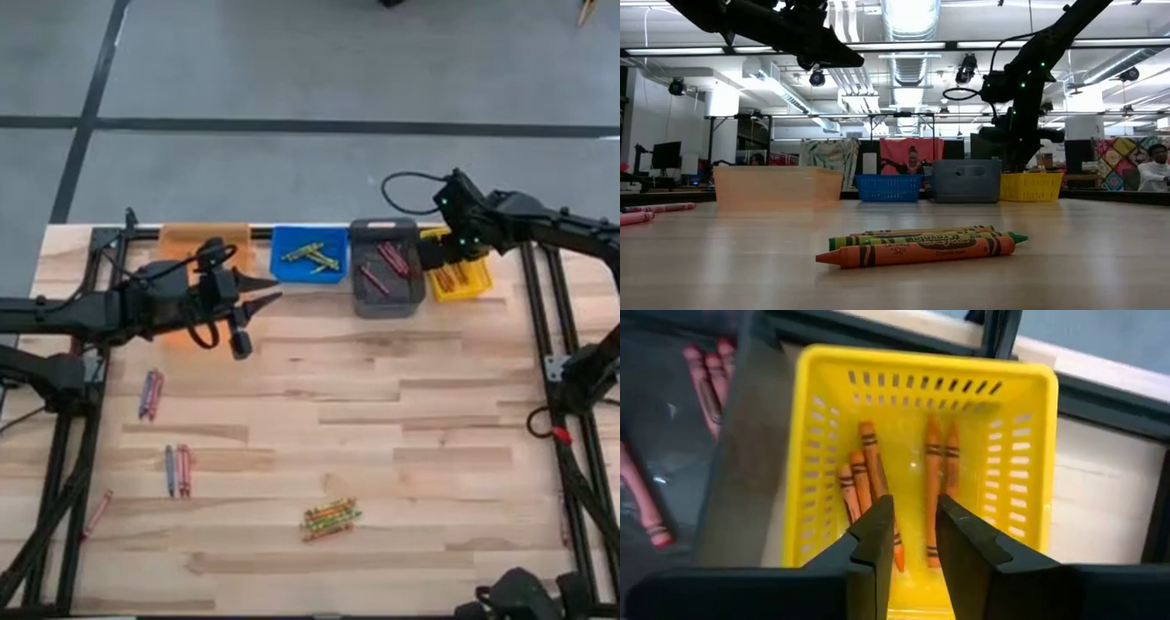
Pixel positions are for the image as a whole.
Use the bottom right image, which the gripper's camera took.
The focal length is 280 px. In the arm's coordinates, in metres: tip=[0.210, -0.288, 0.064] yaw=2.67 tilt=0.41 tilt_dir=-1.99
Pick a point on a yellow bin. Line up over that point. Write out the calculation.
Yellow bin: at (919, 457)
Where the gripper would land: (912, 499)
Gap right in the picture ~ 0.004 m
Gap up in the picture ~ 0.026 m
Picture right, in the arm's axes = (cos(yaw), sin(yaw)) = (cos(2.67), sin(2.67)) = (-0.891, 0.454)
Picture up, in the arm's axes = (-sin(yaw), cos(yaw)) = (-0.454, -0.891)
Move = gap right * picture right + gap up * picture up = 0.004 * (-0.891, 0.454) + 0.026 * (-0.454, -0.891) = (-0.015, -0.021) m
New position = tip + move = (0.210, -0.288) + (-0.015, -0.021) = (0.195, -0.309) m
Distance to move = sqrt((-0.015)**2 + (-0.021)**2) = 0.026 m
Lined up before the move (within 0.02 m)? 0.026 >= 0.02, so no
